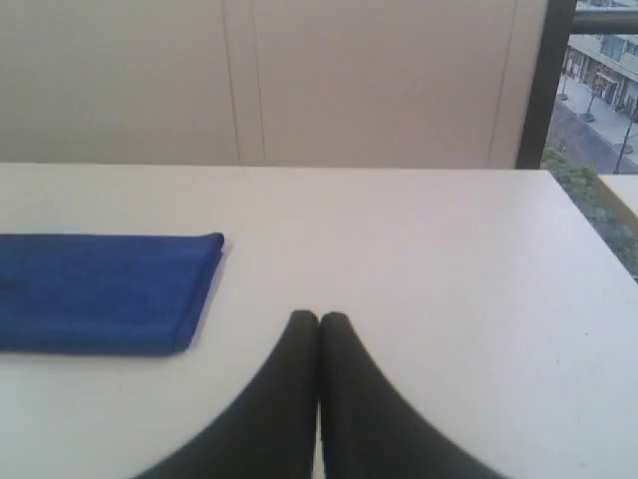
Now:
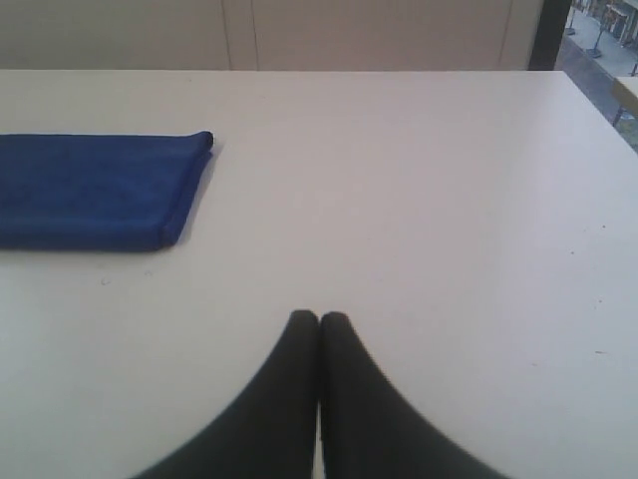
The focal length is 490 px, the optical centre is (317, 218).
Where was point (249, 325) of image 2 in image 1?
hidden
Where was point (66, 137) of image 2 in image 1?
[88, 239]
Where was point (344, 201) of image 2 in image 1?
[344, 301]
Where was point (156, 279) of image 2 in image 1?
[170, 387]
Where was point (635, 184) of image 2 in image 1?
[615, 283]
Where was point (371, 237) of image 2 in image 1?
[369, 340]
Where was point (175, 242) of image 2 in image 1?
[188, 346]
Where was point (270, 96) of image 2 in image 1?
[276, 191]
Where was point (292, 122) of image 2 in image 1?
[296, 218]
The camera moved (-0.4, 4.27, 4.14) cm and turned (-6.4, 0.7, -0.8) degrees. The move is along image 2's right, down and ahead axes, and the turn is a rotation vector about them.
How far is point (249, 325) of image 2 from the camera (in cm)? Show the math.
Same point in image 1: hidden, so can't triangulate
Estimated depth ≈ 32.5 cm
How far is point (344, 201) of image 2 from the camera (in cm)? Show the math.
Same point in image 1: (344, 301)
Lens distortion: small
With the camera's turn undone = (344, 301) rotated by (6.4, -0.7, 0.8) degrees = (337, 246)
Disparity in y = 246 - 201 = 45 px
Pixels from centre = 246 - 218 = 28 px
Depth = (focal length * move down - pixels from centre * move ahead) / disparity = (490 * 4.27 - 28 * 4.14) / 45 = (2092.3 - 115.92) / 45 = 1976.38 / 45 = 43.9 cm
